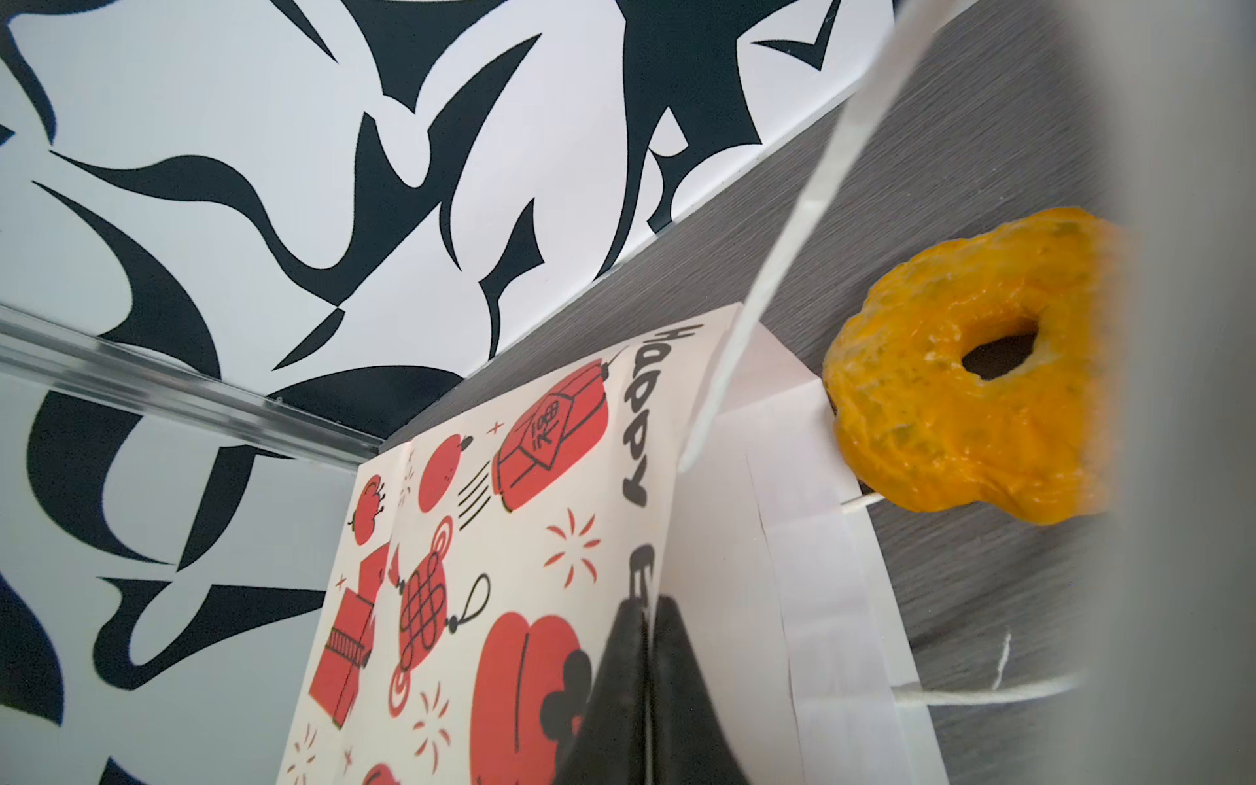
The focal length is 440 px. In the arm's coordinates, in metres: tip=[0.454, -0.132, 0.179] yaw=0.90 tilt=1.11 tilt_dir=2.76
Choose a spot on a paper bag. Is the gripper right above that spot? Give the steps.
Paper bag: pixel (517, 521)
Where the gripper would land: (812, 652)
Gap right in the picture ≈ -0.046 m
Gap up in the picture ≈ 0.030 m
Picture right, in the arm's axes = (cos(yaw), sin(yaw)) = (cos(0.90), sin(0.90)) = (0.622, 0.783)
Picture up, in the arm's axes = (-sin(yaw), cos(yaw)) = (-0.783, 0.622)
Move = gap right × picture right + gap up × picture up = -0.046 × (0.622, 0.783) + 0.030 × (-0.783, 0.622) = (-0.052, -0.017) m
Goal = tip + move = (0.454, -0.132) + (-0.052, -0.017) = (0.402, -0.149) m
Length of the move = √((-0.052)² + (-0.017)²) = 0.055 m
Lined up (within 0.02 m)? 0.055 ≥ 0.02, so no
